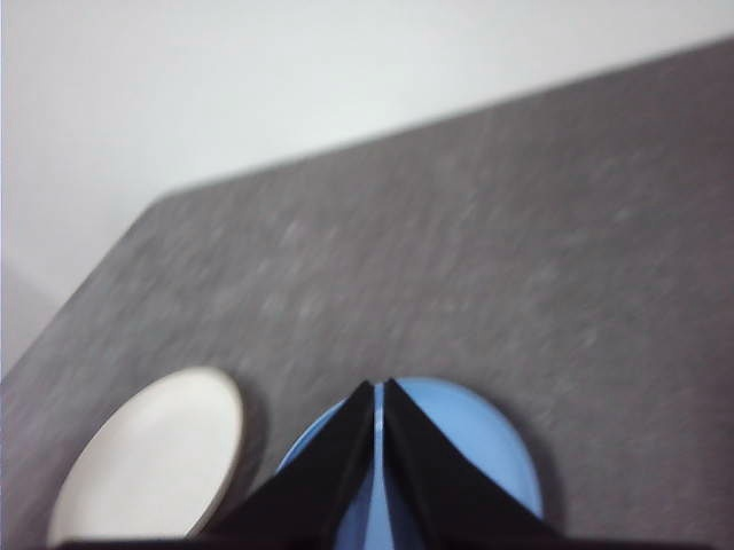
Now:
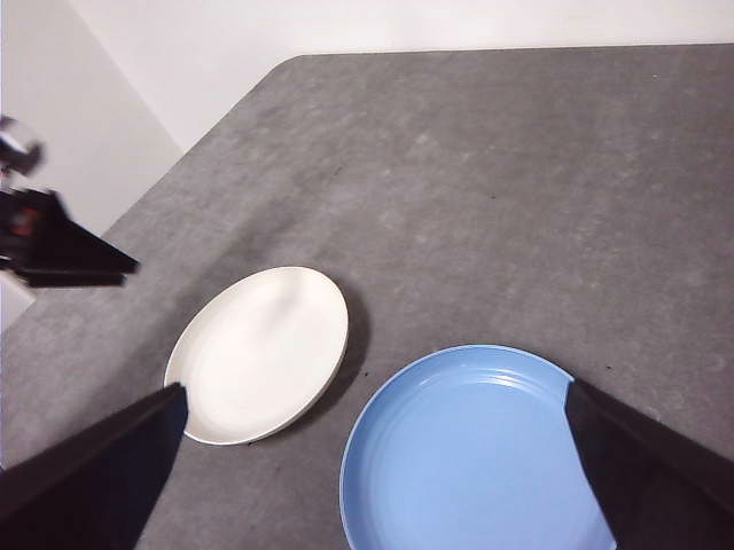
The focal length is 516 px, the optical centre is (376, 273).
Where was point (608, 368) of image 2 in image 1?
[494, 374]
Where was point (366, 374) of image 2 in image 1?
[270, 458]
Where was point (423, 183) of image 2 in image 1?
[299, 265]
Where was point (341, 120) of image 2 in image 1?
[214, 234]
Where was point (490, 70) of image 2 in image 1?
[341, 161]
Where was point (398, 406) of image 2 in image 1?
hidden
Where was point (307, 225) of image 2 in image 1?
[193, 333]
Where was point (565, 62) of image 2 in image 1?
[401, 140]
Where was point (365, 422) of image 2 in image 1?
hidden
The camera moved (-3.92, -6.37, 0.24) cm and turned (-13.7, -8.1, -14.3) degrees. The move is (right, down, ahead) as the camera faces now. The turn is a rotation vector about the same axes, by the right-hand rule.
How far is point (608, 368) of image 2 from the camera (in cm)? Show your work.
Same point in image 1: (494, 374)
Lens distortion: small
Without the rotation = (494, 374) rotated by (13.7, 8.1, 14.3) degrees = (555, 287)
Disparity in y = 287 − 368 = -81 px
Pixels from centre = 287 − 273 = 14 px
Depth = (focal length × move down − pixels from centre × move ahead) / disparity = (516 × (-6.37) − 14 × 0.24) / (-81) = (-3286.92 − 3.36) / (-81) = -3290.28 / (-81) = 40.6 cm
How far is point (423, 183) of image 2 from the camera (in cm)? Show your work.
Same point in image 1: (299, 265)
Lens distortion: small
Without the rotation = (299, 265) rotated by (13.7, 8.1, 14.3) degrees = (391, 130)
Disparity in y = 130 − 183 = -53 px
Pixels from centre = 130 − 273 = -143 px
Depth = (focal length × move down − pixels from centre × move ahead) / disparity = (516 × (-6.37) − (-143) × 0.24) / (-53) = (-3286.92 − (-34.32)) / (-53) = -3252.6 / (-53) = 61.4 cm
